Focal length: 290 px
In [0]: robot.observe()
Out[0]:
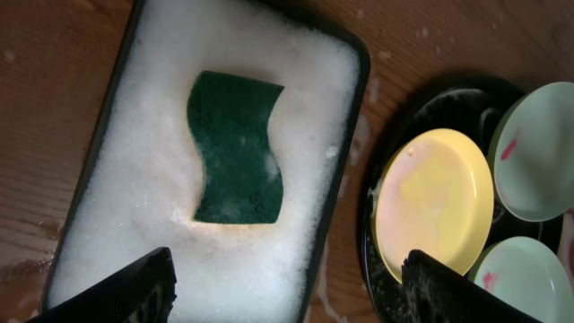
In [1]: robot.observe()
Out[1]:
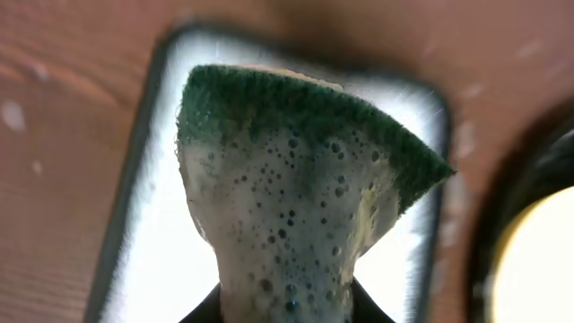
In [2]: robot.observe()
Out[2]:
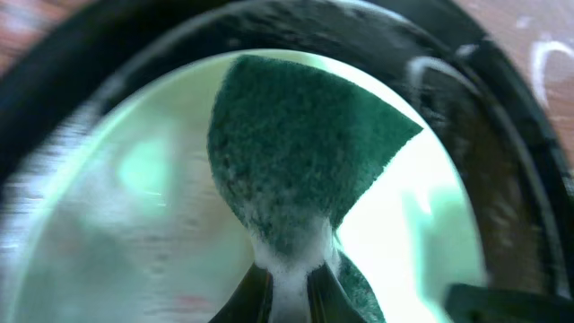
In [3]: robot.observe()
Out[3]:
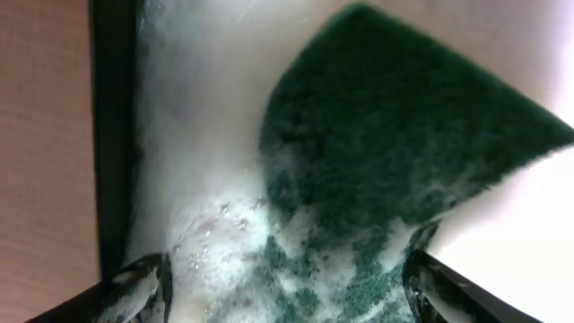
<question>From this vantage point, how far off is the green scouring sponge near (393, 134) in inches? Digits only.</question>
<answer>3.4</answer>
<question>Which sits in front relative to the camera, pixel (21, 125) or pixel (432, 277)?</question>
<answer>pixel (432, 277)</answer>
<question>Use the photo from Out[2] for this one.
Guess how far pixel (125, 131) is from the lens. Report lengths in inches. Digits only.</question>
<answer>4.2</answer>
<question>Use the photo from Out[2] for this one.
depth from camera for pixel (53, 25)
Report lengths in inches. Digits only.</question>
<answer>4.0</answer>
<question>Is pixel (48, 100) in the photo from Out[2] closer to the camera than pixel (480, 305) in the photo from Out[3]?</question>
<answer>no</answer>
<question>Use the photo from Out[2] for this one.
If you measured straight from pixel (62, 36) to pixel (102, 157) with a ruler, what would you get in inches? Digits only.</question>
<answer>1.8</answer>
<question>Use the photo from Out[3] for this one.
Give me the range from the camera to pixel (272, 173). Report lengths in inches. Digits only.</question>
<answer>3.7</answer>
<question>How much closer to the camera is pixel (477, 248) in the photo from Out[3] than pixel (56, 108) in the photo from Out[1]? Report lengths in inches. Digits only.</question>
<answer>3.0</answer>
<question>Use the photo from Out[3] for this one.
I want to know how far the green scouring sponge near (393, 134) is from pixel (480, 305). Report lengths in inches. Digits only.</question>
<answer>1.8</answer>
